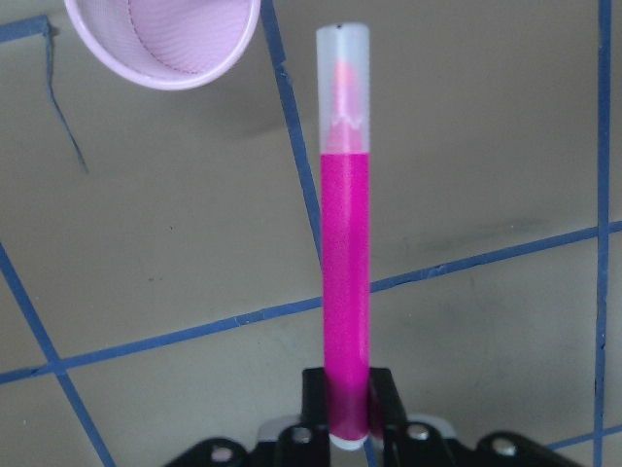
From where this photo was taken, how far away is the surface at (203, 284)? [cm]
36.7
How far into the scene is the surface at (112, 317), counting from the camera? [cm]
36.9
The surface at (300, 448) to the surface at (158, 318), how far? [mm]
294
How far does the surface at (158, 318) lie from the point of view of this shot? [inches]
14.7
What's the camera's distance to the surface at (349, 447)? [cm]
14.9
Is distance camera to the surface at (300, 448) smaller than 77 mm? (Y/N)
N
